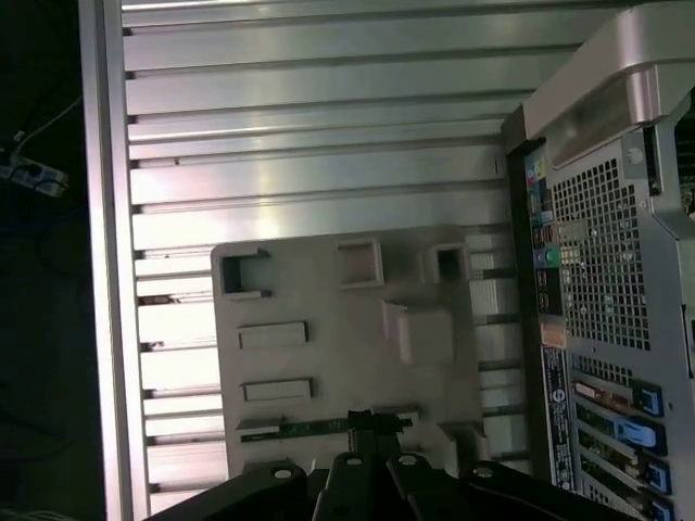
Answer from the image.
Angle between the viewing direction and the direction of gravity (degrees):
3
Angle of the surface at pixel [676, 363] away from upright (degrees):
1
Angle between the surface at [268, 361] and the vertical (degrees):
89
